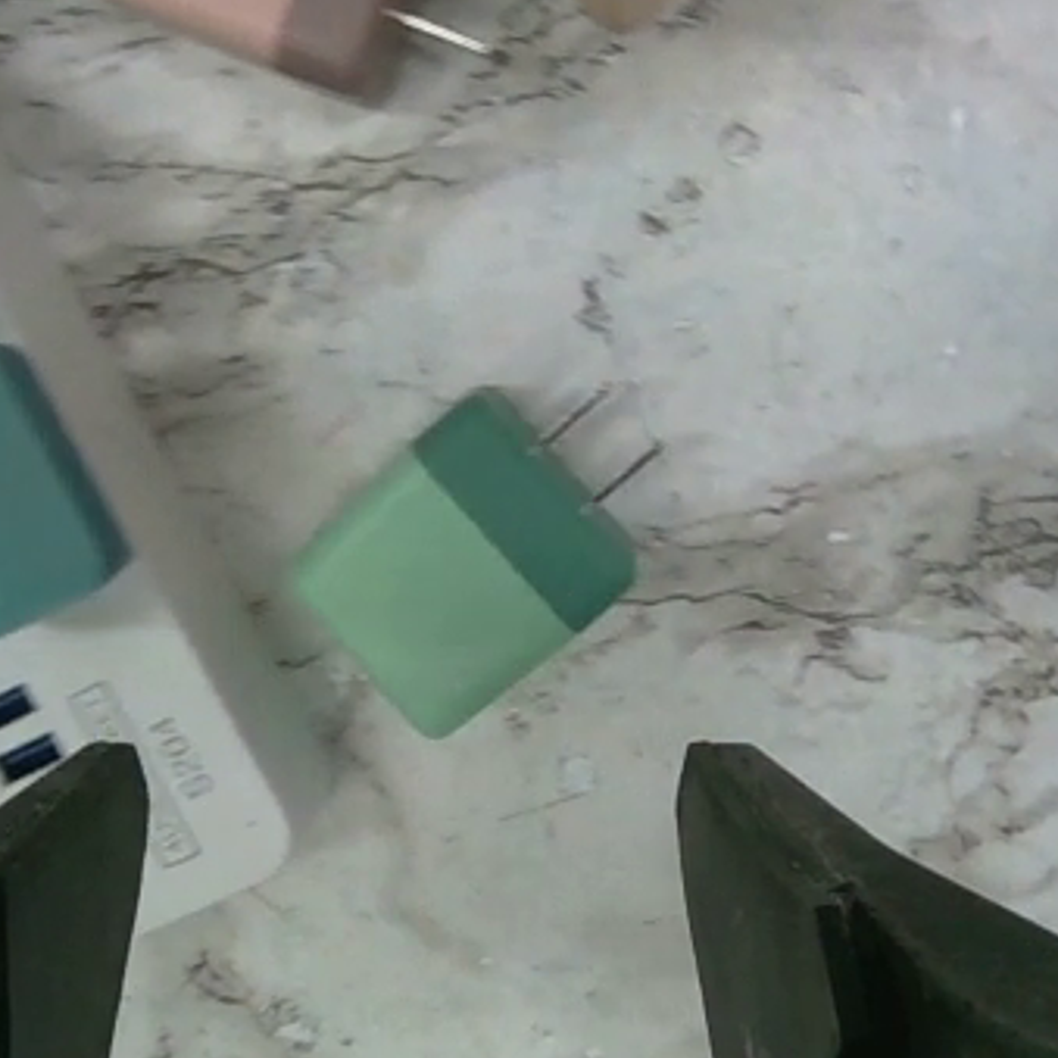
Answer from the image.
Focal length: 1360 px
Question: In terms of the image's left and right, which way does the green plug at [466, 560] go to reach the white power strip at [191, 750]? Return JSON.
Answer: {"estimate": "left"}

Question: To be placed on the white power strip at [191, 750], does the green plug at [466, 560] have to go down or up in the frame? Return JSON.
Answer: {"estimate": "down"}

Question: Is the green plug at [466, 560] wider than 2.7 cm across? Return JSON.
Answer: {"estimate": true}

